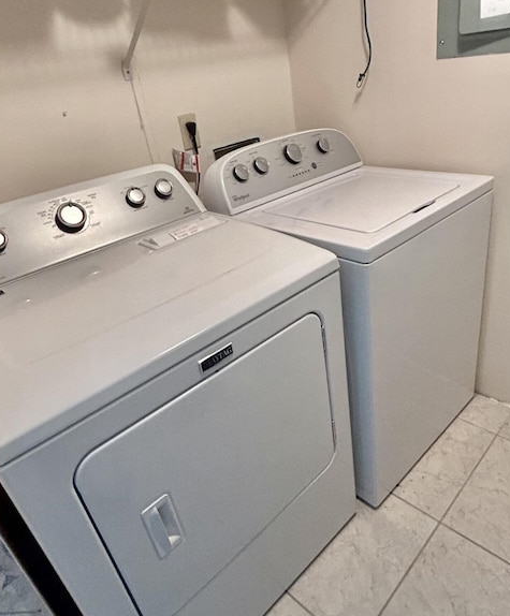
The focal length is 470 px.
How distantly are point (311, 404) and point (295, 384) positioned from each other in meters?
0.10

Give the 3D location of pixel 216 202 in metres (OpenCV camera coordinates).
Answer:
(-0.11, -0.32, 1.46)

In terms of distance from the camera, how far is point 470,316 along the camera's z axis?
157 centimetres

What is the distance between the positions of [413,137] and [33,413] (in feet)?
4.75

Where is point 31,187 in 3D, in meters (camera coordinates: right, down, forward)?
(-0.64, -0.35, 1.43)

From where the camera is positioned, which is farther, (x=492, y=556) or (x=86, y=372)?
(x=492, y=556)

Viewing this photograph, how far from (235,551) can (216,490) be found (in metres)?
0.21

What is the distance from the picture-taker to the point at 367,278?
1.08 meters

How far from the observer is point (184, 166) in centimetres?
165

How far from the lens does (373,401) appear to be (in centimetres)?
126

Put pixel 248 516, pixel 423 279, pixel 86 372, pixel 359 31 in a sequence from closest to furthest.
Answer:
pixel 86 372 < pixel 248 516 < pixel 423 279 < pixel 359 31

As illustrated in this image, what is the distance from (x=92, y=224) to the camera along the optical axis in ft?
4.17

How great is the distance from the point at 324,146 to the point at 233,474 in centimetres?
118

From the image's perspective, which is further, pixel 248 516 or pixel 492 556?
pixel 492 556

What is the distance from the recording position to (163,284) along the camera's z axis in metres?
1.01

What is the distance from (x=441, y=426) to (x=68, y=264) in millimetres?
1345

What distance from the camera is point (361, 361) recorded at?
48.0 inches

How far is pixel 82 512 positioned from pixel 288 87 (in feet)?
5.74

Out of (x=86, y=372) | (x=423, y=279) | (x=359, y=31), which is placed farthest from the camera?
(x=359, y=31)

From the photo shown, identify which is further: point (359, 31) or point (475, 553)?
point (359, 31)

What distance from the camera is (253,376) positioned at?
3.15 feet

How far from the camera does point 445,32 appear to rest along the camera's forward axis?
1.39 metres

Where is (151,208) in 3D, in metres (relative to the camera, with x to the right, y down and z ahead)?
(-0.29, -0.28, 1.37)
